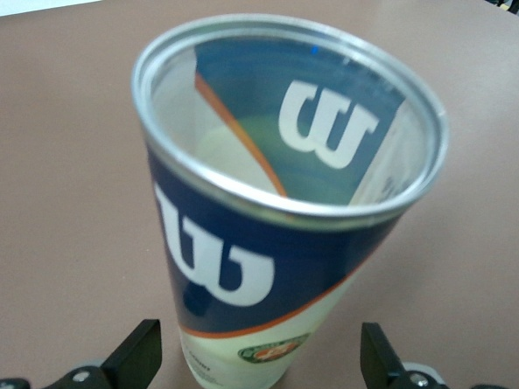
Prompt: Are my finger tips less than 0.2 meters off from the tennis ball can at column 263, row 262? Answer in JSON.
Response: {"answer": true}

